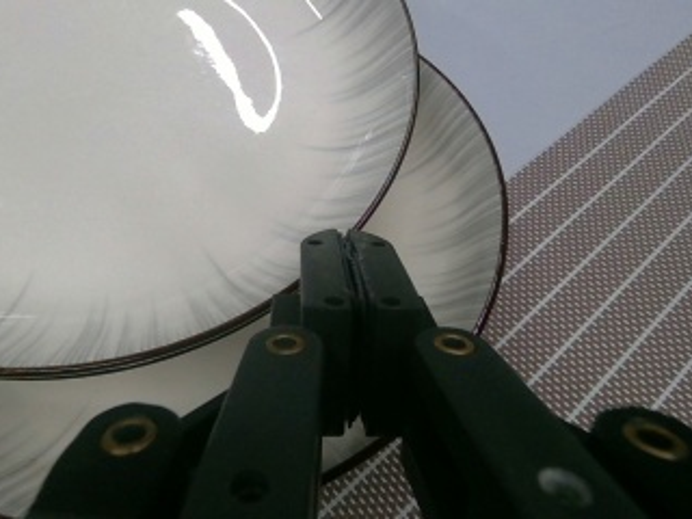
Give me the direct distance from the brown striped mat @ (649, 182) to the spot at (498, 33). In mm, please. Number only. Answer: 98
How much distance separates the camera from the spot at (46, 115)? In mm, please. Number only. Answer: 170
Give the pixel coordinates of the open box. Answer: can't see any open box
